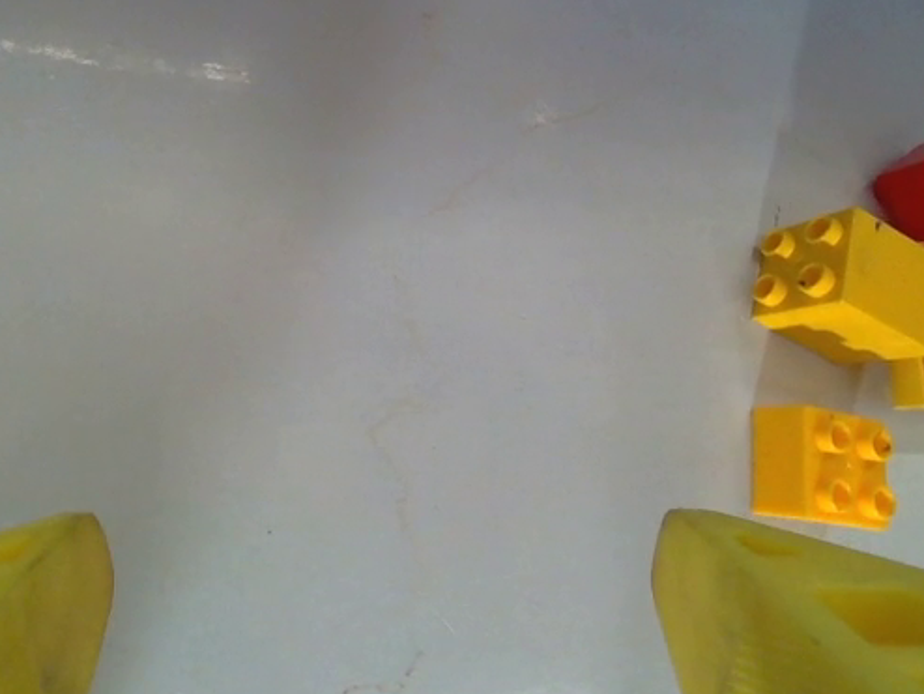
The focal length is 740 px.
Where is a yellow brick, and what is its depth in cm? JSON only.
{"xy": [820, 459], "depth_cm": 20.3}
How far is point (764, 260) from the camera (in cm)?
23.2
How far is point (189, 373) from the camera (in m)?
0.168
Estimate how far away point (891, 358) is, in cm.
22.0
